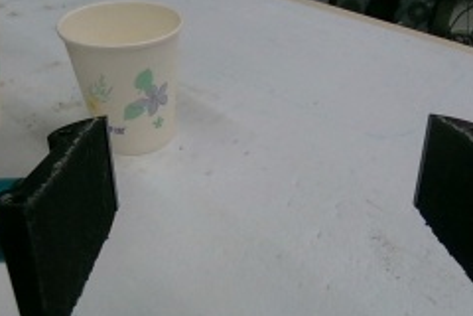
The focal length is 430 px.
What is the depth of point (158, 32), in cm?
28.0
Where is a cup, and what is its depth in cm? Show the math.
Position in the image: (117, 34)
Edge pixels: (119, 2), (119, 153)
Apparent size = 153 - 2 = 151 px
Real size ~ 9.8 cm
Depth = focal length * real size / apparent size = 430 * 9.8 / 151 = 27.9 cm
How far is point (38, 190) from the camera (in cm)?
7.4
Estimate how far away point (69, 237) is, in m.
0.083
